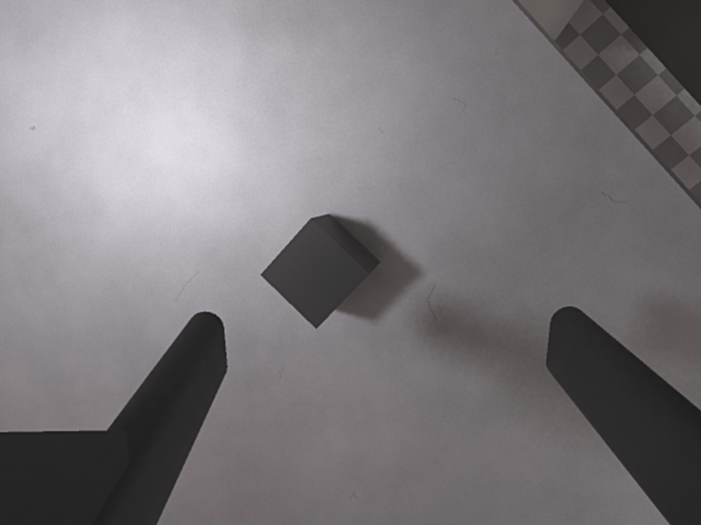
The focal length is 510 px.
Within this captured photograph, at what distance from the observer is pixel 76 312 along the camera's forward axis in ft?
0.784

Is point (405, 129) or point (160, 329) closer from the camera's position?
point (405, 129)

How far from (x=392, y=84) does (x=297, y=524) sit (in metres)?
0.195

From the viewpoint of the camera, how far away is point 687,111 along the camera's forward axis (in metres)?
0.850

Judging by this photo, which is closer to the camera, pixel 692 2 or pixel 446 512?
pixel 446 512

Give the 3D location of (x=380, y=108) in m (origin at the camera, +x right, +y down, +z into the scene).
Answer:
(0.012, -0.059, 0.198)

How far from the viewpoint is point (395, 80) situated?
0.642ft

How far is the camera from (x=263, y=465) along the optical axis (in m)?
0.232

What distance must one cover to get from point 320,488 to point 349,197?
0.129 metres

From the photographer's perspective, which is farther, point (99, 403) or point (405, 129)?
point (99, 403)

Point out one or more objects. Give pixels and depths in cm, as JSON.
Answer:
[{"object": "cube", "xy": [320, 268], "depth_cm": 18.3}]

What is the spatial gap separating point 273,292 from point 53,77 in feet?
0.441

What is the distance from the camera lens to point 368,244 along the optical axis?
0.207 meters

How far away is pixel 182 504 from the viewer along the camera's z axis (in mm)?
243

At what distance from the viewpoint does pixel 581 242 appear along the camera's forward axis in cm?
19.1

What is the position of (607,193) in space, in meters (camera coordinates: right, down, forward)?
(0.094, -0.025, 0.187)

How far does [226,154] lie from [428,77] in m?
0.087

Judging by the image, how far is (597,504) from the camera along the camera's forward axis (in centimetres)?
20.5
